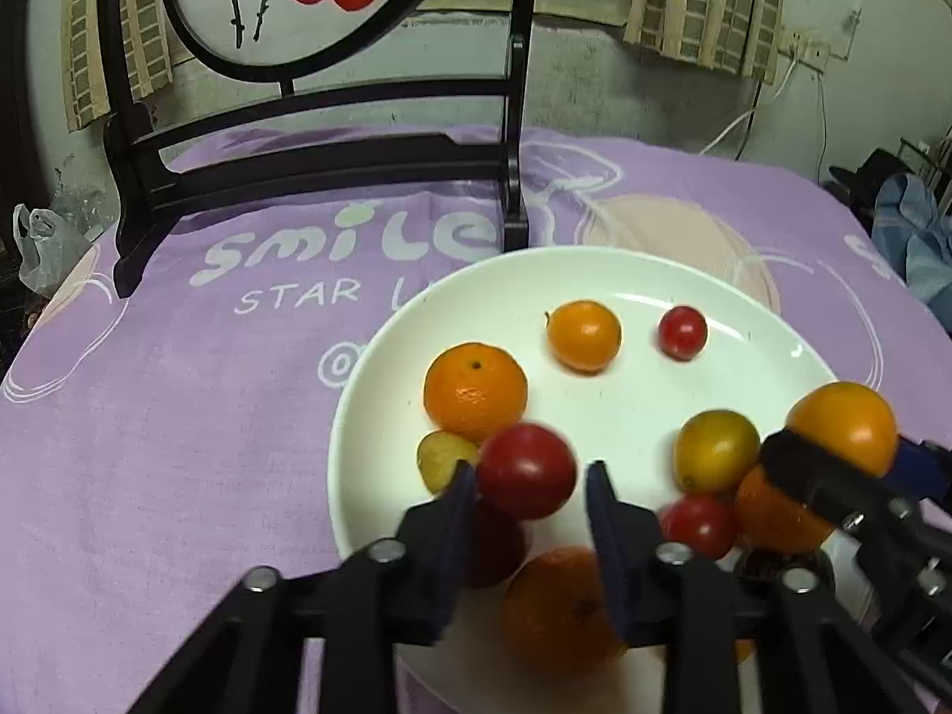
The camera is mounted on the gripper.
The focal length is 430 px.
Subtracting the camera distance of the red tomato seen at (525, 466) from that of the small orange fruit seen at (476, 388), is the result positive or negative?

Positive.

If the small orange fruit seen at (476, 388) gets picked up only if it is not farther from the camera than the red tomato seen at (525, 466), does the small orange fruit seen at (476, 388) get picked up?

No.

